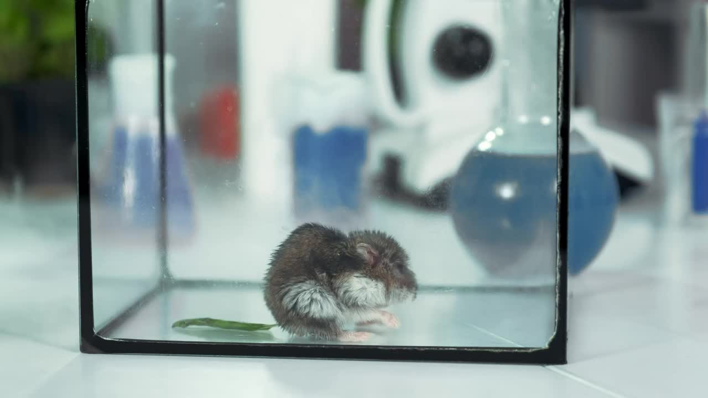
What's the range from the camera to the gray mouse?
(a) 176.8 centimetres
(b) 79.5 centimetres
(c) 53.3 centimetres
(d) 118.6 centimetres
c
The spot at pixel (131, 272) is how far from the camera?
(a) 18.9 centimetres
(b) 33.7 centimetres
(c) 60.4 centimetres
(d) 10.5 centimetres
c
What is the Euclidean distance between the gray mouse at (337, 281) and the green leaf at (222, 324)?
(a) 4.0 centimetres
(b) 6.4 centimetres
b
